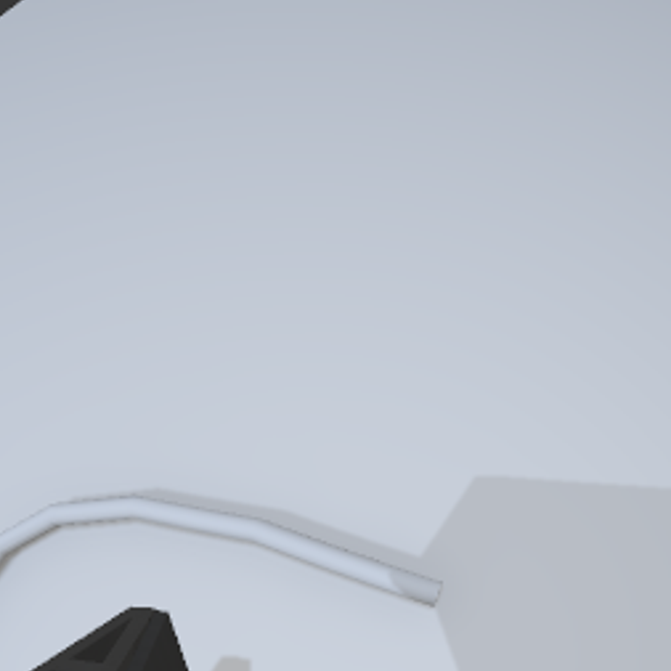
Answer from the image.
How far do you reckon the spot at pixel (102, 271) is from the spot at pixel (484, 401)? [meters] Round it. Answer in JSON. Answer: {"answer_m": 0.12}
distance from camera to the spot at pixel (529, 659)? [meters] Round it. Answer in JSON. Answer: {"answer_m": 0.12}
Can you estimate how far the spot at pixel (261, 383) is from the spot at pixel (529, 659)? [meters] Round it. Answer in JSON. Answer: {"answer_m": 0.09}
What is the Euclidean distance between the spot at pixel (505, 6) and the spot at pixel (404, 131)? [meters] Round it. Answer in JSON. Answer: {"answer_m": 0.09}
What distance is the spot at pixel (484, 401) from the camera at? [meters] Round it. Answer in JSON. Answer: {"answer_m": 0.15}
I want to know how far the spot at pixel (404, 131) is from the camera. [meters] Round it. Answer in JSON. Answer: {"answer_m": 0.20}
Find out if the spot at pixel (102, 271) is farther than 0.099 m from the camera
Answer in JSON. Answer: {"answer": true}
